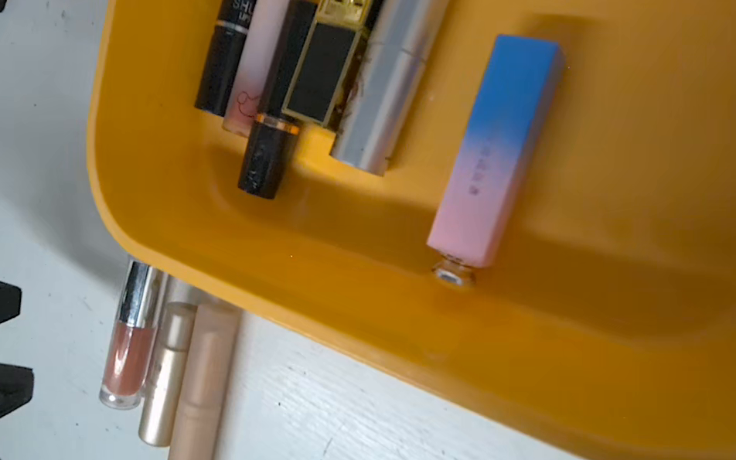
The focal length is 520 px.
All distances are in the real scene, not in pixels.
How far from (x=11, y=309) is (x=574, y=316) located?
242 millimetres

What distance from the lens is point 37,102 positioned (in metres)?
0.321

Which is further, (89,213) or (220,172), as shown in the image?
(89,213)

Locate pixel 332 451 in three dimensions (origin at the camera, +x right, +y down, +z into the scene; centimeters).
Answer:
(-1.7, 8.6, 22.3)

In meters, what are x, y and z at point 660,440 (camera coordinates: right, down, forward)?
(0.059, 0.041, 0.126)

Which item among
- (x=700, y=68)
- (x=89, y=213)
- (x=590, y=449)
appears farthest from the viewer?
(x=89, y=213)

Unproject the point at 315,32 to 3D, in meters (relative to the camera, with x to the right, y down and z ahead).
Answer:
(-0.022, -0.073, 0.202)

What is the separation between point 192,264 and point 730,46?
0.176m

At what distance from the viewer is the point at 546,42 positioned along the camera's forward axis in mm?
173

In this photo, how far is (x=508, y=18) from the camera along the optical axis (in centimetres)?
19.8

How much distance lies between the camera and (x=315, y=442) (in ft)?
0.742

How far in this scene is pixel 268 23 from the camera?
220mm

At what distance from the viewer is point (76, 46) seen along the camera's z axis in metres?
0.306

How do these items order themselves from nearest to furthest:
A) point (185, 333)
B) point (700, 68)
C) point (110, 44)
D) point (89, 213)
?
point (700, 68) < point (110, 44) < point (185, 333) < point (89, 213)

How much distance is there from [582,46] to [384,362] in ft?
0.390

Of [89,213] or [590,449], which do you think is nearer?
[590,449]

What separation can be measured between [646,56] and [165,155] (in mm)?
185

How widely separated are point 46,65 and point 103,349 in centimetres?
18.8

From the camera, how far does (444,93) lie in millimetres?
206

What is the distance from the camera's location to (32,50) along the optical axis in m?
0.327

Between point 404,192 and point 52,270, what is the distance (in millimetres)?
242

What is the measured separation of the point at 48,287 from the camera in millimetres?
309

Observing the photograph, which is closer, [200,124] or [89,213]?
[200,124]
